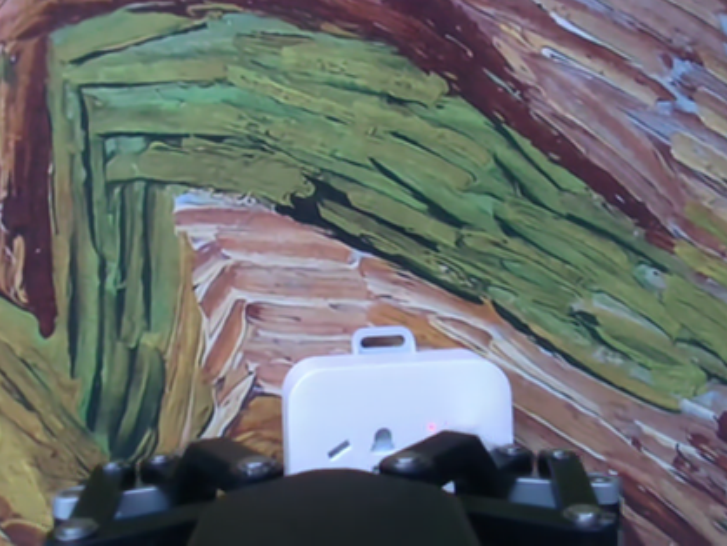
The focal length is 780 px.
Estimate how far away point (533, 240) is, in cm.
28.3
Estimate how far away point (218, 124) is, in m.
0.27
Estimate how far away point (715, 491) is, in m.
0.29
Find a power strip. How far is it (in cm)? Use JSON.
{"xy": [386, 395], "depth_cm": 24.5}
